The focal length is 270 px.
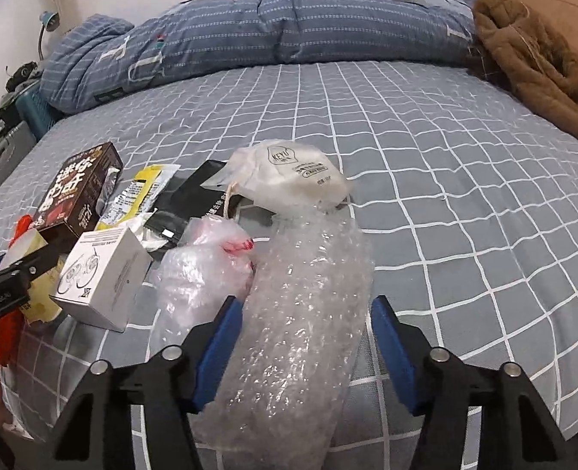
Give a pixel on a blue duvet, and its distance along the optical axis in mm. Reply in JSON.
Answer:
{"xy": [259, 29], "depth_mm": 537}

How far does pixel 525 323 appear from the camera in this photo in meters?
0.123

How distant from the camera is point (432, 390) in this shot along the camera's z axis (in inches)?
2.30

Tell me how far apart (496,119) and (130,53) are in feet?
3.189

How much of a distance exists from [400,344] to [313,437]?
6.2 cm

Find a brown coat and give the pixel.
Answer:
(548, 68)

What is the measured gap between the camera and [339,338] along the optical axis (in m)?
0.123

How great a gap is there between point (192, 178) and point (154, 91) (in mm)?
640

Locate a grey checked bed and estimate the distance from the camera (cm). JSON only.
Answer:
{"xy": [453, 197], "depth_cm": 21.4}

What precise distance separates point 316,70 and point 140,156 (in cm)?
46.2

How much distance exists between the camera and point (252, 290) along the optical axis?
5.52 inches

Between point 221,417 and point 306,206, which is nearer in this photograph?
point 221,417

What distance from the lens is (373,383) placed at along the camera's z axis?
0.412ft

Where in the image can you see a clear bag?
[204, 266]

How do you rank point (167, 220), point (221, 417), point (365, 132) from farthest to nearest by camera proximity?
1. point (365, 132)
2. point (167, 220)
3. point (221, 417)

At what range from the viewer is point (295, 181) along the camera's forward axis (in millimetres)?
190

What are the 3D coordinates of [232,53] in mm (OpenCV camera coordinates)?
(-161, -490, 586)

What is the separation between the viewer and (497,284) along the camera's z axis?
150 millimetres

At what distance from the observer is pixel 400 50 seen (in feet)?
1.874

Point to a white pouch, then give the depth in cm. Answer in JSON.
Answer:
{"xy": [290, 171], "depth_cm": 19.4}

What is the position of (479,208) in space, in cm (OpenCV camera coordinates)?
(17.8, -2.6, 20.2)

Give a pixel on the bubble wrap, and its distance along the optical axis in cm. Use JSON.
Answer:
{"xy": [302, 344], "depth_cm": 11.5}

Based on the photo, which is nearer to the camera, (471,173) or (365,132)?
(471,173)
